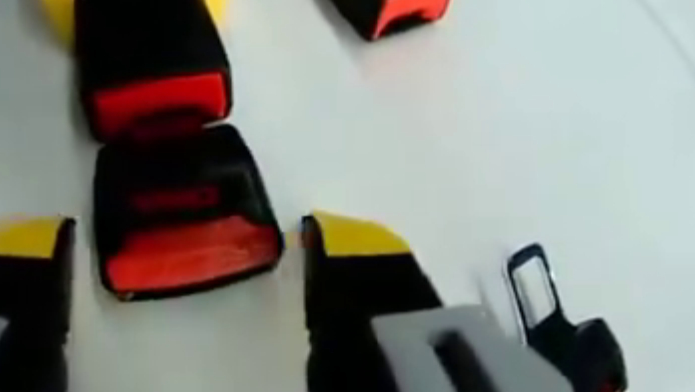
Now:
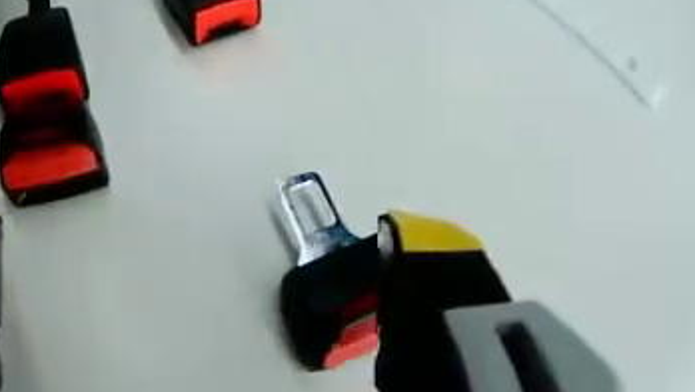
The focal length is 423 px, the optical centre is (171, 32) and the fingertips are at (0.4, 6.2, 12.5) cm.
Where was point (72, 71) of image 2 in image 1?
[215, 76]
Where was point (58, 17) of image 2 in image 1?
out of view
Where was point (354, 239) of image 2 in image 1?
[572, 329]
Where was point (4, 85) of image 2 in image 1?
[99, 90]
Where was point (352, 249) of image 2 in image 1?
[573, 341]
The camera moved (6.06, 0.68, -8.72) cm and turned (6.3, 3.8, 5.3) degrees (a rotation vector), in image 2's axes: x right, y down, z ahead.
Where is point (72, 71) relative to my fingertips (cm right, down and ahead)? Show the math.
Same point in image 1: (215, 76)
Lens distortion: small
Without the rotation = (215, 76) rotated by (-6.3, -3.8, -5.3) degrees = (193, 120)
Shift in x = 193 - 72 = 121 px
Pixels from centre = 193 - 171 = 22 px
Depth = (focal length * move right - pixels from centre * move ahead) / shift = (423 * 6.06 - 22 * (-8.72)) / 121 = (2563.38 - (-191.84)) / 121 = 2755.22 / 121 = 22.8 cm
Right of the camera = (x - centre x) * depth / focal length = (72 - 171) * 22.8 / 423 = -5.3 cm
Down from the camera = (y - centre y) * depth / focal length = (71 - 32) * 22.8 / 423 = 2.1 cm
Offset = (right, down, depth) - fingertips = (-5.3, 2.1, 22.8) - (0.4, 6.2, 12.5) = (-5.7, -4.1, 10.3) cm
Is that point where the fingertips would close? no
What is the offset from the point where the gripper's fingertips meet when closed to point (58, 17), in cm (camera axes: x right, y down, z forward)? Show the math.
Same point in image 1: out of view, so can't triangulate
Estimated depth ~ 25.8 cm
Right of the camera = (x - centre x) * depth / focal length = (58 - 171) * 25.8 / 423 = -6.9 cm
Down from the camera = (y - centre y) * depth / focal length = (17 - 32) * 25.8 / 423 = -0.9 cm
Offset = (right, down, depth) - fingertips = (-6.9, -0.9, 25.8) - (0.4, 6.2, 12.5) = (-7.3, -7.1, 13.3) cm
Is that point where the fingertips would close? no
